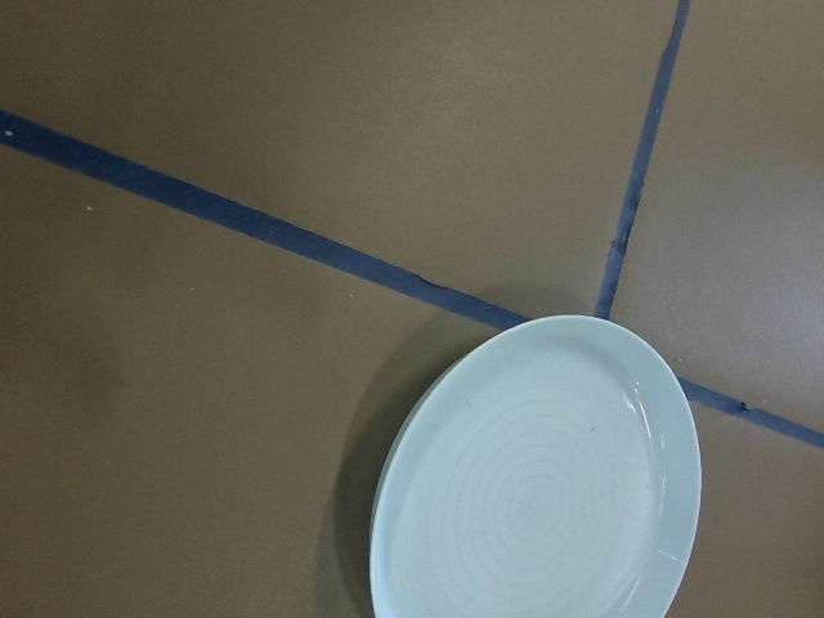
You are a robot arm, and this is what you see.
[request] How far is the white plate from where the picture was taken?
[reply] The depth is 29 centimetres.
